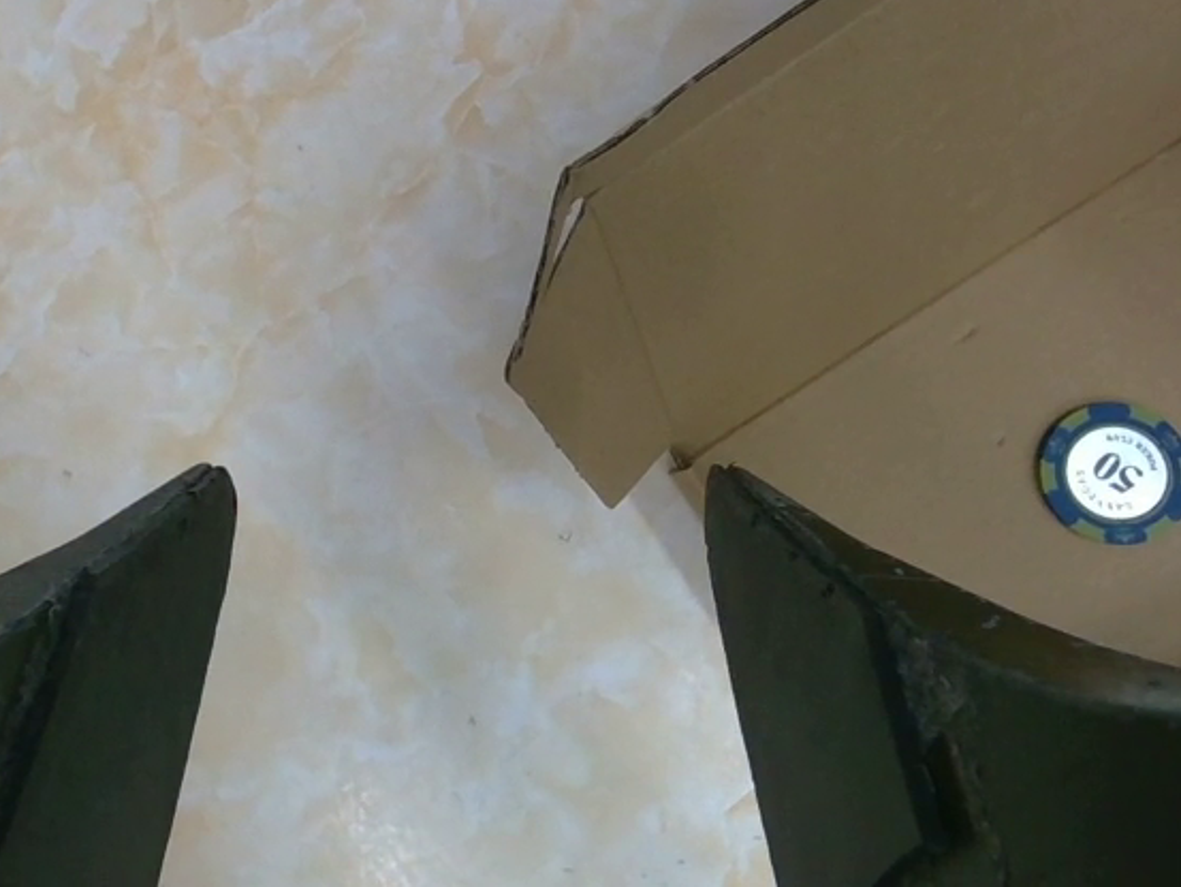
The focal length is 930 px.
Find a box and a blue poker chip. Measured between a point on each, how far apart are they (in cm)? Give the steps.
Box: pixel (962, 219), depth: about 22.5 cm
Blue poker chip: pixel (1113, 469), depth: about 25.9 cm
Difference in the image plane: about 9.0 cm
Depth difference = 25.9 - 22.5 = 3.4 cm
Distance = sqrt(difference in the image plane^2 + depth difference^2) = sqrt(9.0^2 + 3.4^2) = 9.6 cm
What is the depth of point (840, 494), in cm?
27.3
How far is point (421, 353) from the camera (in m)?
0.300
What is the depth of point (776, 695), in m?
0.115
